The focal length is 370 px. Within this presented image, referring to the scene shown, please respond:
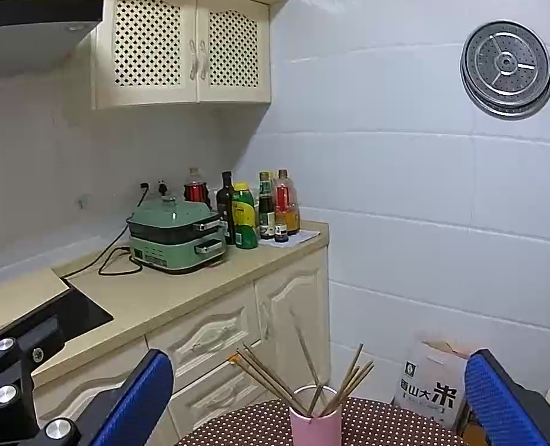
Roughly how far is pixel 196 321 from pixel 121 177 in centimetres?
68.7

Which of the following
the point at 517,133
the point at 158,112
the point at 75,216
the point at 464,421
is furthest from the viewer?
the point at 158,112

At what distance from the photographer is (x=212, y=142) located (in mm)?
1637

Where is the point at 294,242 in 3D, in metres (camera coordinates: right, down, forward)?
(0.073, 0.073, 1.346)

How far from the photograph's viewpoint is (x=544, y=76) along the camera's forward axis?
2.530ft

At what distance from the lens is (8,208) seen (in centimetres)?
100.8

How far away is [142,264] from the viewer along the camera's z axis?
4.009 ft

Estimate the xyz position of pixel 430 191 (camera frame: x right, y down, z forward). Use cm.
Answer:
(49.8, -10.9, 110.6)

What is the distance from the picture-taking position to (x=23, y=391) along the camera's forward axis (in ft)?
0.25

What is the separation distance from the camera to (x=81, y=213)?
1227mm

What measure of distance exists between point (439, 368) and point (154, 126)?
1.38 metres

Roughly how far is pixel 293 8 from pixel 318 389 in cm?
134.3

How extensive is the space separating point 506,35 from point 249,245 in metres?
1.11

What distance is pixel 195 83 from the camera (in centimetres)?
117.2

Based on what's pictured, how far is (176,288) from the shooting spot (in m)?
1.02

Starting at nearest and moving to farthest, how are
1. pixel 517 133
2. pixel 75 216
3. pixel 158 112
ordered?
pixel 517 133
pixel 75 216
pixel 158 112

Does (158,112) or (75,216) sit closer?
(75,216)

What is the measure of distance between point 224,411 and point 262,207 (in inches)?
29.67

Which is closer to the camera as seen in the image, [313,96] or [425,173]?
[425,173]

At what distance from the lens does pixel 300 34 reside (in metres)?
1.29

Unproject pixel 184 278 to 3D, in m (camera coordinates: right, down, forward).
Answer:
(-0.278, 0.165, 1.088)

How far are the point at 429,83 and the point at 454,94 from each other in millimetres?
88

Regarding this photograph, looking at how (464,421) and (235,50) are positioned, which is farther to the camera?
(235,50)
